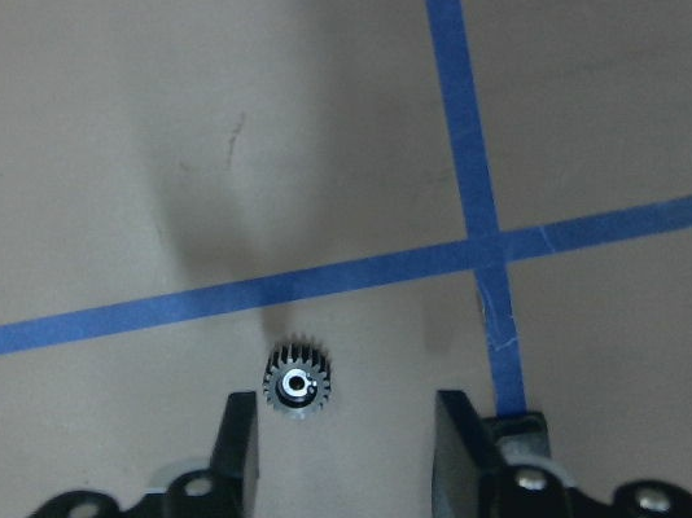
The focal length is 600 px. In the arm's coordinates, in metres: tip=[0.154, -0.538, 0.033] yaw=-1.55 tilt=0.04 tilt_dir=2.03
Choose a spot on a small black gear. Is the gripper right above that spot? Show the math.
Small black gear: pixel (297, 376)
Where the gripper would land: (341, 366)
Error right in the image ~ -0.015 m
Error up in the image ~ -0.002 m
Image right, in the arm's axes = (cos(yaw), sin(yaw)) = (cos(-1.55), sin(-1.55)) = (0.021, -1.000)
Image up, in the arm's axes = (-sin(yaw), cos(yaw)) = (1.000, 0.021)
Move = error right * image right + error up * image up = -0.015 * (0.021, -1.000) + (-0.002) * (1.000, 0.021) = (-0.002, 0.015) m
Goal = tip + move = (0.154, -0.538) + (-0.002, 0.015) = (0.152, -0.523) m
Distance to move = sqrt((-0.002)**2 + 0.015**2) = 0.015 m
Lined up (within 0.02 m)? 0.015 < 0.02, so yes
